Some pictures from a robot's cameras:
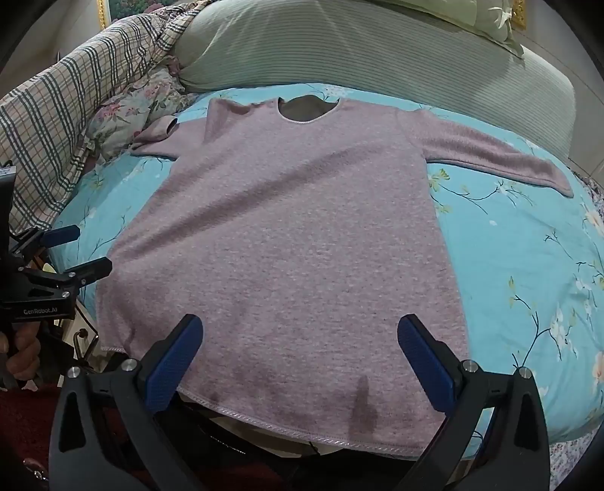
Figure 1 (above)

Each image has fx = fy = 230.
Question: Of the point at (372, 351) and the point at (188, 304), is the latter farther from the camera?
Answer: Yep

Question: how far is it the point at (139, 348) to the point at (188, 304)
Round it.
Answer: Approx. 8 cm

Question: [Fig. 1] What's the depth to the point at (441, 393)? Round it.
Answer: Approx. 6 cm

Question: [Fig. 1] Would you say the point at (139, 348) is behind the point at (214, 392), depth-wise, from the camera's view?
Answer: Yep

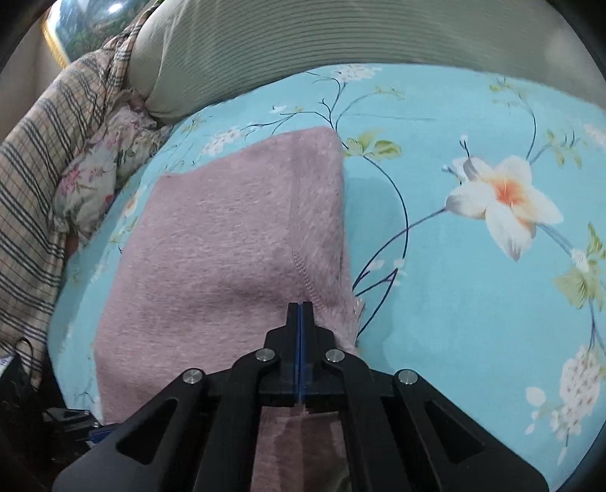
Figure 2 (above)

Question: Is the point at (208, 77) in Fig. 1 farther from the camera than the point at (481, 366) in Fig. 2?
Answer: Yep

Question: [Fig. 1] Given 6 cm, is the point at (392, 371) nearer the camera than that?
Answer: Nope

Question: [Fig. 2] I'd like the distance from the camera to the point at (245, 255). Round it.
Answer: Approx. 13 cm

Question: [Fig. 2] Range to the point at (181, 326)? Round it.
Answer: Approx. 13 cm

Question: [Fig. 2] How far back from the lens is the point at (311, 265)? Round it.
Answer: Approx. 12 cm

